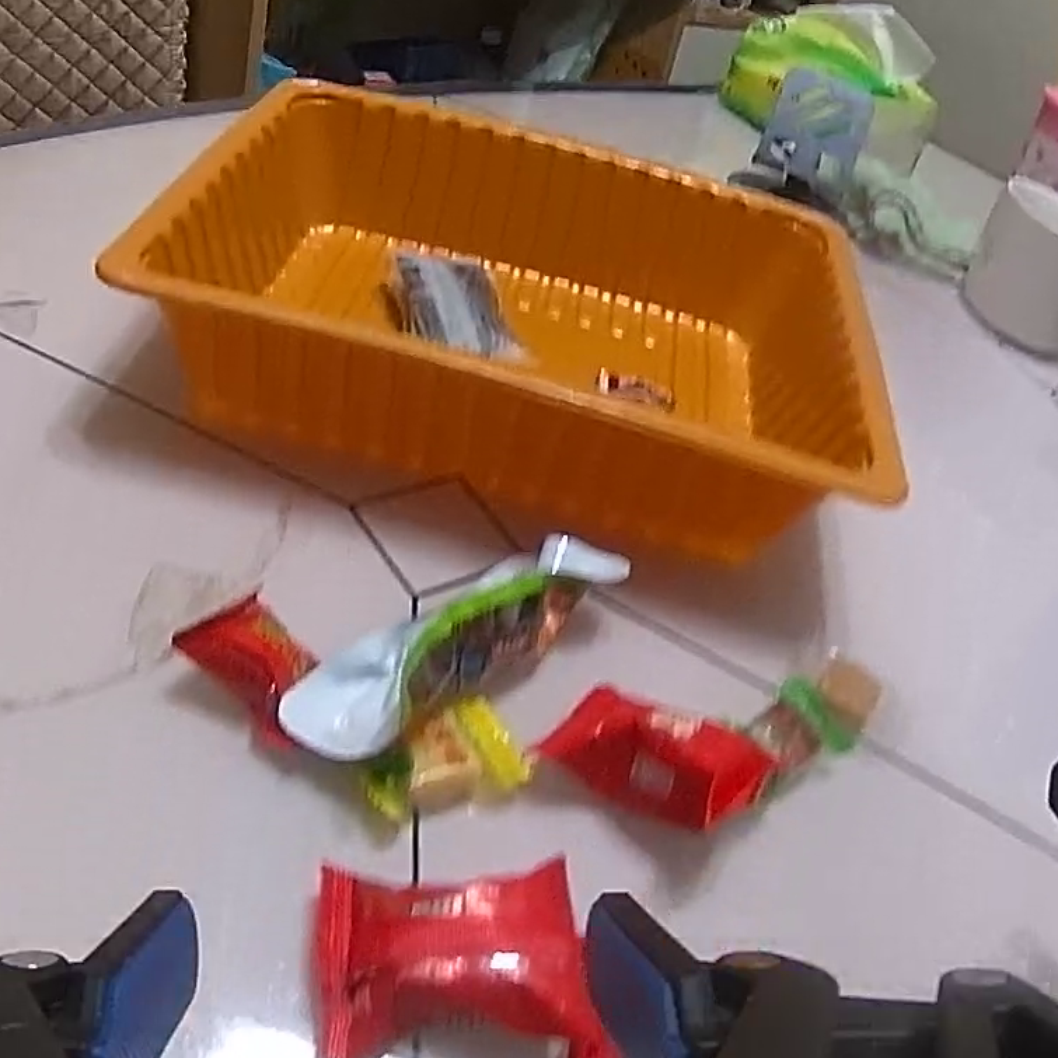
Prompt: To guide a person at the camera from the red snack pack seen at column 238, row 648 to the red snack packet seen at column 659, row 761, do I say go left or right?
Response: Right.

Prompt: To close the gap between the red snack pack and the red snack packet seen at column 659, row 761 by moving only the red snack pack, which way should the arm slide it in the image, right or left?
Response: Right.

